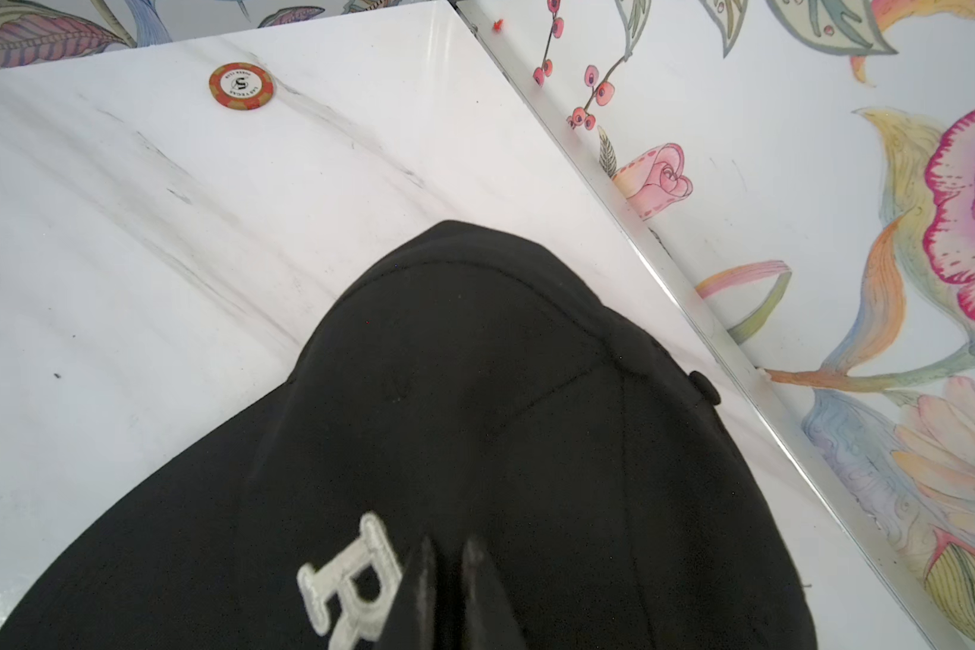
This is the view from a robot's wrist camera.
left or right from the gripper to the orange poker chip = Left.
forward reach from the fingertips to the orange poker chip = 0.25 metres.
